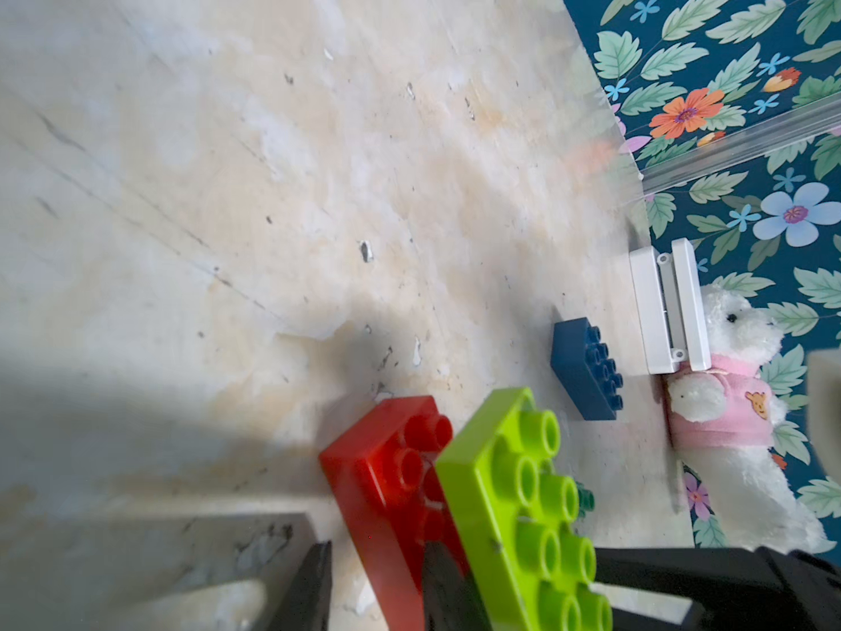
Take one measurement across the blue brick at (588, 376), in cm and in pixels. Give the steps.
True size ~ 6.8 cm
Edges: (562, 321), (609, 420)
Apparent size = sqrt((609 - 562)**2 + (420 - 321)**2) = 110 px
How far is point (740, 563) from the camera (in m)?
0.12
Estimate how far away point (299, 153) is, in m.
0.11
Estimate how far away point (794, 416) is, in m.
0.55
